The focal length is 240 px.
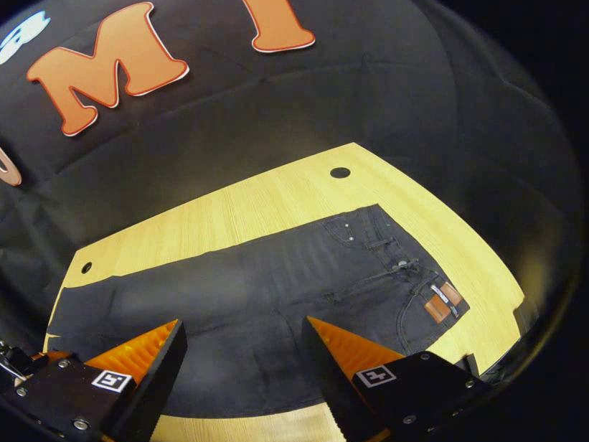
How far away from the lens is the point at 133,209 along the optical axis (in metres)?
0.557

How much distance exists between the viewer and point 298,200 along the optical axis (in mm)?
541

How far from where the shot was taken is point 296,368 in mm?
242

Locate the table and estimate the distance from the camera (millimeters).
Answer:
[278, 203], 546 millimeters

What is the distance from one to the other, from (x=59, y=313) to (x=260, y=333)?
2.065ft

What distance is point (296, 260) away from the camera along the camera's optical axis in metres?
0.395

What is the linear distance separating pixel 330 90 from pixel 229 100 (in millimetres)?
282

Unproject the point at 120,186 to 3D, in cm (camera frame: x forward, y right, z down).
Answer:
(48.7, -46.3, -11.3)

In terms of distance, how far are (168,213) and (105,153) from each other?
0.927 ft

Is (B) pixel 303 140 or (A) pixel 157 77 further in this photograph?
(B) pixel 303 140

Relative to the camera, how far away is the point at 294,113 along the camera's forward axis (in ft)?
1.829

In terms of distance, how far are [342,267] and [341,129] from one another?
500mm

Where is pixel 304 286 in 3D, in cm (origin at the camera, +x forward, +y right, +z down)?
(34.8, 1.9, 11.5)

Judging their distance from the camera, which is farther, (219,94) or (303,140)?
(303,140)

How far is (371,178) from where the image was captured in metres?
0.565

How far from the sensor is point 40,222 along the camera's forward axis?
0.410 m

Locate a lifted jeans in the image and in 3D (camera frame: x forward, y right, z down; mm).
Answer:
(250, 304), at (336, -65, 150)

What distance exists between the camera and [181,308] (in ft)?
1.130

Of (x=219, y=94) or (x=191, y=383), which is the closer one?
(x=191, y=383)
